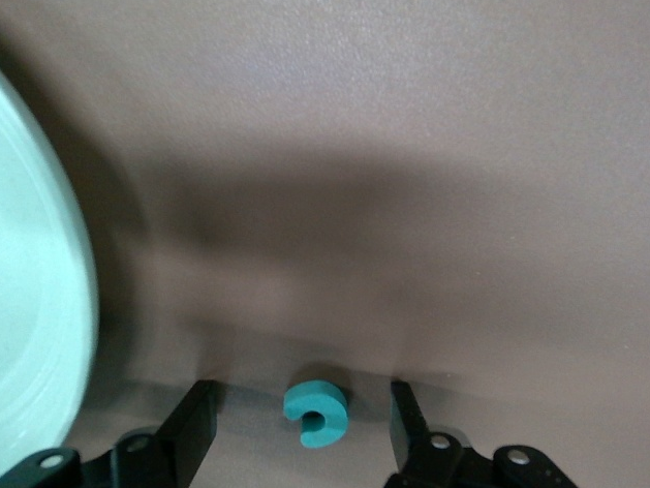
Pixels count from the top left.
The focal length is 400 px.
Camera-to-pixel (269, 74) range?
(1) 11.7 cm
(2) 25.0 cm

(1) 11.7 cm

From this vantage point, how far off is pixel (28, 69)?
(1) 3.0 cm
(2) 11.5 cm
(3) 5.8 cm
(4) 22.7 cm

(2) 11.5 cm

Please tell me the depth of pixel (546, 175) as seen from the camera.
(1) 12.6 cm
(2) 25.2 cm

(1) 12.6 cm

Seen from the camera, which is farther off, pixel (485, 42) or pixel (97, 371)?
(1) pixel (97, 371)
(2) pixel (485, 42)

(1) pixel (97, 371)

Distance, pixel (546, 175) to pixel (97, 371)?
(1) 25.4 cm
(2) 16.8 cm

(2) 16.8 cm

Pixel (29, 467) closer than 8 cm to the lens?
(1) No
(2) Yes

(1) No

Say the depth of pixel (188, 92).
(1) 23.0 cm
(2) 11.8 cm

(2) 11.8 cm

